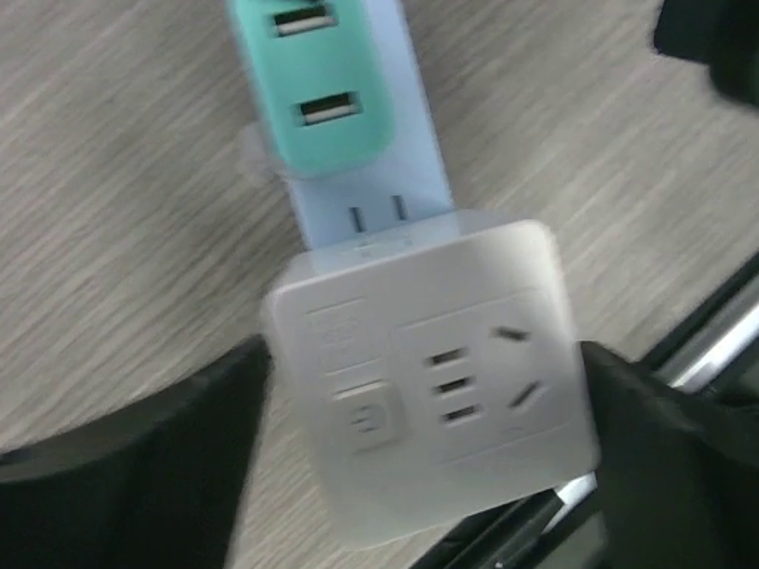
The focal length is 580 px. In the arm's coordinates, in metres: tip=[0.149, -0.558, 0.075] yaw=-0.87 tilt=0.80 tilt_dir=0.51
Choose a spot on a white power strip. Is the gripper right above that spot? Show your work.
White power strip: at (423, 337)
Where the gripper would land: (425, 353)
Gap right in the picture ≈ -0.007 m
Gap up in the picture ≈ 0.011 m
Picture right, in the arm's axes = (cos(yaw), sin(yaw)) = (cos(-0.87), sin(-0.87)) = (0.645, -0.764)
Picture up, in the arm's axes = (-sin(yaw), cos(yaw)) = (0.764, 0.645)
Move = gap right × picture right + gap up × picture up = -0.007 × (0.645, -0.764) + 0.011 × (0.764, 0.645) = (0.004, 0.012) m
Target = tip + move = (0.149, -0.558) + (0.004, 0.012) = (0.153, -0.546) m
Distance to move = √(0.004² + 0.012²) = 0.013 m
Lined up (within 0.02 m)? 0.013 < 0.02, so yes
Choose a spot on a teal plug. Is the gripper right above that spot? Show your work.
Teal plug: at (320, 92)
Where the gripper would land: (425, 353)
Gap right in the picture ≈ -0.026 m
Gap up in the picture ≈ 0.060 m
Picture right, in the arm's axes = (cos(yaw), sin(yaw)) = (cos(-0.87), sin(-0.87)) = (0.645, -0.764)
Picture up, in the arm's axes = (-sin(yaw), cos(yaw)) = (0.764, 0.645)
Move = gap right × picture right + gap up × picture up = -0.026 × (0.645, -0.764) + 0.060 × (0.764, 0.645) = (0.029, 0.059) m
Target = tip + move = (0.149, -0.558) + (0.029, 0.059) = (0.178, -0.499) m
Distance to move = √(0.029² + 0.059²) = 0.066 m
Lined up (within 0.02 m)? 0.066 ≥ 0.02, so no
